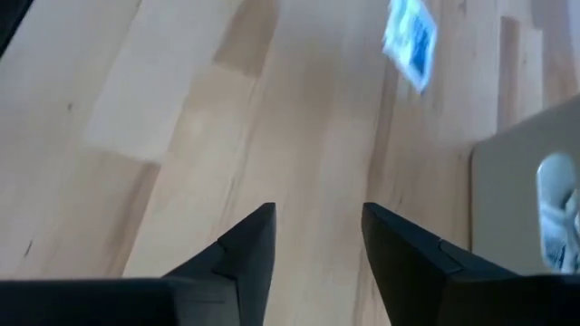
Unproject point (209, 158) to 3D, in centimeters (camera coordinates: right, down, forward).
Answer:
(-5.0, -0.3, 17.0)

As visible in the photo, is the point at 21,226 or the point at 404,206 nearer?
the point at 21,226

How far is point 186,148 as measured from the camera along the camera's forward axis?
0.169 m

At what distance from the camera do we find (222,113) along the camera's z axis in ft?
0.584

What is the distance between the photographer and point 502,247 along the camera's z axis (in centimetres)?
17.0

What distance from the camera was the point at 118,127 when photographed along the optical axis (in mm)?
162

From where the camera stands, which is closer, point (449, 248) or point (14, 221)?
point (449, 248)

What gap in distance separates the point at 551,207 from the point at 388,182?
128 mm

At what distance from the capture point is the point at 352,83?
20.4 cm

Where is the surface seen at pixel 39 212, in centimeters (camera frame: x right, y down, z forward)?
(-12.8, 2.4, 14.5)

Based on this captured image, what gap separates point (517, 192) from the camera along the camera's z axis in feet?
0.545

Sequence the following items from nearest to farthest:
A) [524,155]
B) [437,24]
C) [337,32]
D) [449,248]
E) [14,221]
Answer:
[449,248] → [14,221] → [524,155] → [337,32] → [437,24]

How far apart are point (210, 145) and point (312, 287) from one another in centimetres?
10.1

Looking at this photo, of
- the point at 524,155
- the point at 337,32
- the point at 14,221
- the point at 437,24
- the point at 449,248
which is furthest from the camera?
the point at 437,24

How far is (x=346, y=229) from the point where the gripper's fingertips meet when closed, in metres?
0.077

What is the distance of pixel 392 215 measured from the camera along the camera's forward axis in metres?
0.092

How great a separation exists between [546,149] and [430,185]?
6.6 centimetres

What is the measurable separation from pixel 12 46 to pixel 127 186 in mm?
99

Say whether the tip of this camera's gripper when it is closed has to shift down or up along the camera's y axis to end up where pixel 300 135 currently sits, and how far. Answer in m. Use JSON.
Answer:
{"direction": "up", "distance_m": 0.036}

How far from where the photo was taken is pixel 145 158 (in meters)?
0.162

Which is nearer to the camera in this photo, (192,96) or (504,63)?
(192,96)

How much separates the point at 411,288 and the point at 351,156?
12.7 centimetres

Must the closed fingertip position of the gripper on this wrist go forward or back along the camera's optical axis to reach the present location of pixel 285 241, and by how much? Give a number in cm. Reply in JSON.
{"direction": "forward", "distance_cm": 6.1}

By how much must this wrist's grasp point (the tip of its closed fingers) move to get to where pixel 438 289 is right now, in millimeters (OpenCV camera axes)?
(19, 7, -49)

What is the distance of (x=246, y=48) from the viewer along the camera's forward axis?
0.191m

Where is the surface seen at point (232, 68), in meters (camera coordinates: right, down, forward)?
(-0.040, -0.060, 0.186)

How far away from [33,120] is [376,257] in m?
0.182
